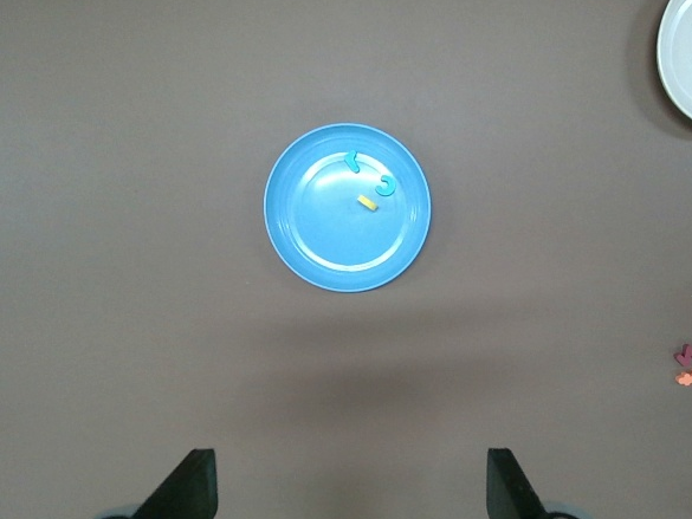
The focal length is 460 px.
Straight-line distance, gripper fingertips to the blue plate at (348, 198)? ~0.428 meters
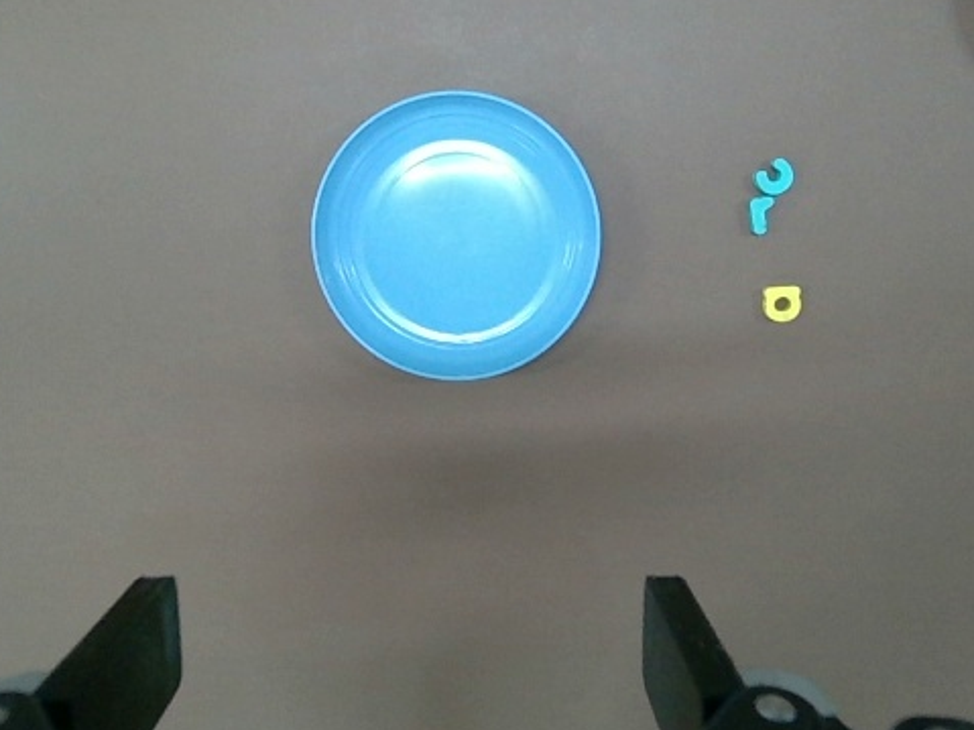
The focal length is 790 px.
Straight-line distance, gripper fingertips to the blue plate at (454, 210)? ~0.407 meters
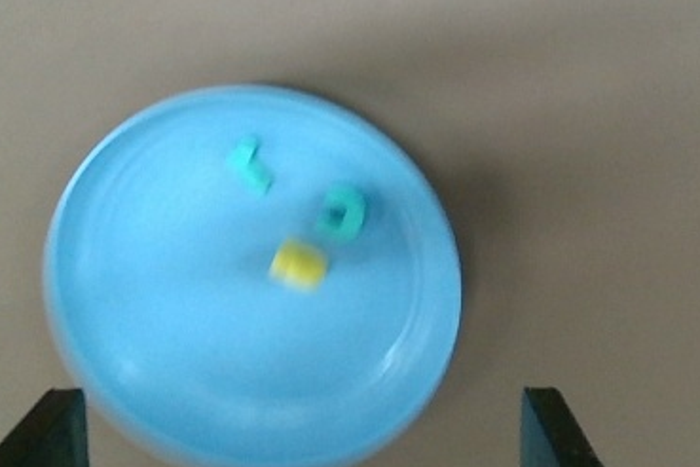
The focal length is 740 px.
Straight-line distance, gripper fingertips to the blue plate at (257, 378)? ~0.226 meters
